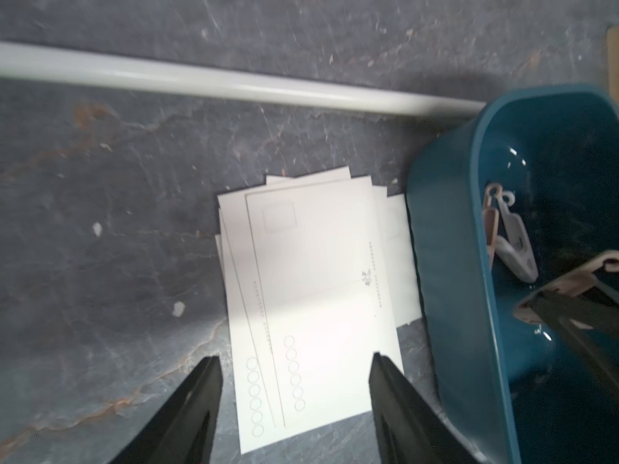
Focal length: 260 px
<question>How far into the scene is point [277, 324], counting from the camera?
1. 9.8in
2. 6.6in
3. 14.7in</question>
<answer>2.</answer>
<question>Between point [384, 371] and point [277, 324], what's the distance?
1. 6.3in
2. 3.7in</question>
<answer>2.</answer>
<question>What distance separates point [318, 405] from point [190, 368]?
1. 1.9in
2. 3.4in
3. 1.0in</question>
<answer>2.</answer>
